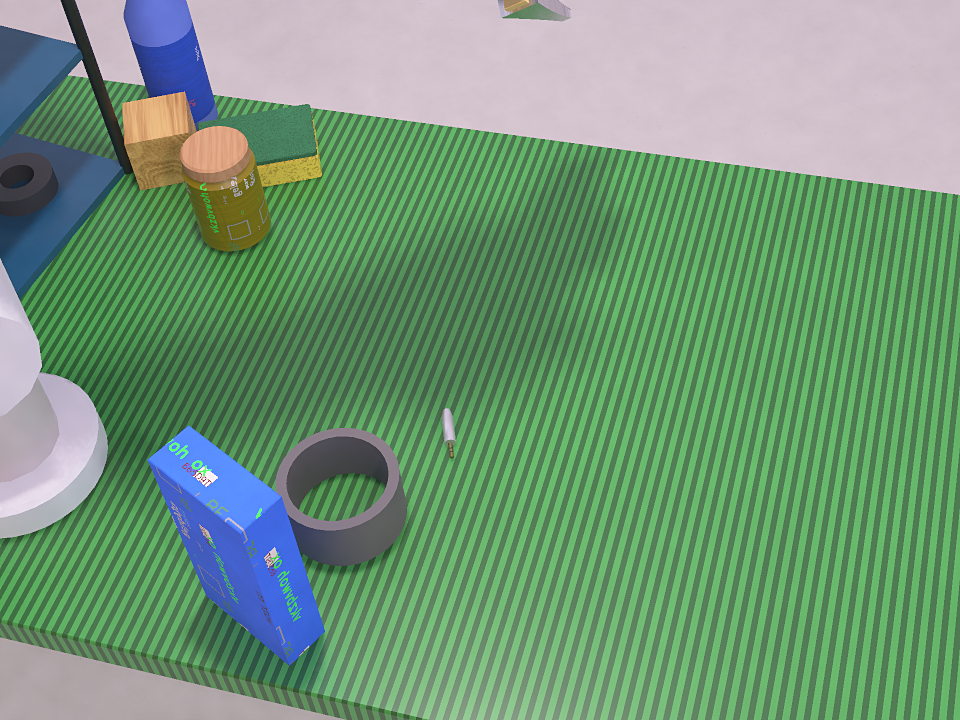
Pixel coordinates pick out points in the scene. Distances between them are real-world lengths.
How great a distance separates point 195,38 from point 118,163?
5.47 inches

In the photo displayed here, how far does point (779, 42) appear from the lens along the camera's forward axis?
2.61 meters

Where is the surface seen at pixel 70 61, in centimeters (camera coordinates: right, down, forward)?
(-35.3, -25.7, 126.3)

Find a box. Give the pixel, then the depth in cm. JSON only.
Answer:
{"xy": [239, 543], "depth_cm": 92.1}

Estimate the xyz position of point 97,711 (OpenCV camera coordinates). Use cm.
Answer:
(-49.0, 45.0, 187.5)

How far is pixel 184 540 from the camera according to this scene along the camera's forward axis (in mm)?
1017

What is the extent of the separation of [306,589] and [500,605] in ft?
0.48

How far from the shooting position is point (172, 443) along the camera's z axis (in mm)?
954

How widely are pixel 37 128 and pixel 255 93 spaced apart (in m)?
1.23

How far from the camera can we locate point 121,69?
271.2 centimetres

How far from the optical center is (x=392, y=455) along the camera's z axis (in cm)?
108.9

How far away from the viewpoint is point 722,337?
1199 mm

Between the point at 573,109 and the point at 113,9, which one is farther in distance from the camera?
the point at 113,9

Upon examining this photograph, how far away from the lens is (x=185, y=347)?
4.062 feet

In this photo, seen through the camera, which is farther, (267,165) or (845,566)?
(267,165)

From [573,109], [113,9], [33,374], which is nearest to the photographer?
[33,374]

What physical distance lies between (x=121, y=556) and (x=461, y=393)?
0.29 m

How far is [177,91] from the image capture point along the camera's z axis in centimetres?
136.7
